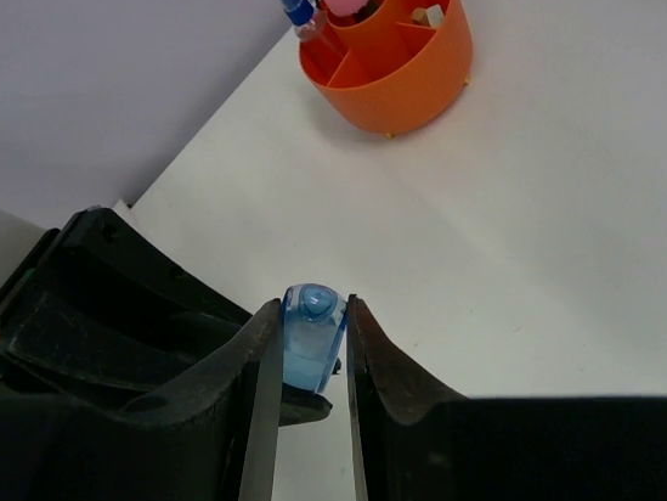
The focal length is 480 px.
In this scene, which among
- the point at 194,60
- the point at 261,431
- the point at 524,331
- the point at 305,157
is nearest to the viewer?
the point at 261,431

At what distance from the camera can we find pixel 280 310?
13.7cm

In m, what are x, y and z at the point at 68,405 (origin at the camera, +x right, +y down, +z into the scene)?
(-0.020, 0.012, 0.037)

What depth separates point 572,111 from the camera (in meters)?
0.393

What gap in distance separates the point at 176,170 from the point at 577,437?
0.661 metres

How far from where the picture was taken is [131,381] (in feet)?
0.575

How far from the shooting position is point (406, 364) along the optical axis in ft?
0.309

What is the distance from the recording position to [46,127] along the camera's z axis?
0.573 m

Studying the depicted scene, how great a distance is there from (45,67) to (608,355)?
61.6 cm

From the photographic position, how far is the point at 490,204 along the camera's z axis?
403 mm

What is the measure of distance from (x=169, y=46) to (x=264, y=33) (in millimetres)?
128

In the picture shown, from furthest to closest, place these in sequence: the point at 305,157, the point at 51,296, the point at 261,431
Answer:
the point at 305,157
the point at 51,296
the point at 261,431

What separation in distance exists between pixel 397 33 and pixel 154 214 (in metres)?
0.397

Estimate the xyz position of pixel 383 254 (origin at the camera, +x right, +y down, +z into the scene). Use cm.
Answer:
(4.5, 0.4, 44.0)

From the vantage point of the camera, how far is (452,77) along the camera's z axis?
0.414m

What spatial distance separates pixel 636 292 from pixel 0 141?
66.1cm

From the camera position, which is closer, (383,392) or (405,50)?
(383,392)

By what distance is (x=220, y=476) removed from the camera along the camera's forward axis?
67mm

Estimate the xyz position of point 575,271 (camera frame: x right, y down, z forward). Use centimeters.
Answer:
(17.8, 1.6, 35.2)

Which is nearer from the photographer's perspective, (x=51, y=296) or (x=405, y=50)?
(x=51, y=296)

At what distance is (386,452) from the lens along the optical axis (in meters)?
0.047

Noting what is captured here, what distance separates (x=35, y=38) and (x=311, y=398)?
1.728 ft

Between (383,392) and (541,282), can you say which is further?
(541,282)
